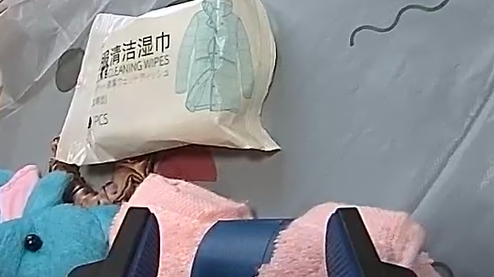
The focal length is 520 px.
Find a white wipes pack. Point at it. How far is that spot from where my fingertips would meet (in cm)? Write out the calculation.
Where the fingertips would meet: at (245, 224), depth ≈ 12.9 cm
White wipes pack: at (175, 76), depth ≈ 22.1 cm
Ahead = object depth - fingertip depth = 22.1 - 12.9 = 9.2 cm
Right of the fingertips ≈ -2.9 cm
Down from the fingertips ≈ -3.9 cm
Straight-line distance = √(ahead² + right² + down²) = √(9.2² + (-2.9)² + (-3.9)²) = 10.4 cm
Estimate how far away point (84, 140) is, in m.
0.256
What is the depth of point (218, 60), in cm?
21.6
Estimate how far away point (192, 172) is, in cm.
24.1
